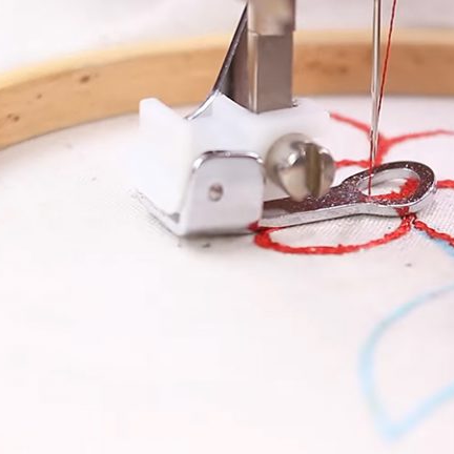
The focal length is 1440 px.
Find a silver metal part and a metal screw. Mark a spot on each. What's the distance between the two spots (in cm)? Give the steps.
Silver metal part: pixel (356, 199), depth ≈ 23.5 cm
Metal screw: pixel (301, 167), depth ≈ 21.9 cm
Difference across the image ≈ 1.1 cm
Depth difference = 23.5 - 21.9 = 1.6 cm
Total distance = √(difference across the image² + depth difference²) = √(1.1² + 1.6²) = 1.9 cm
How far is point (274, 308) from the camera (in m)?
0.208
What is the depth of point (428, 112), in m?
0.286
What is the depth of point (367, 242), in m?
0.226
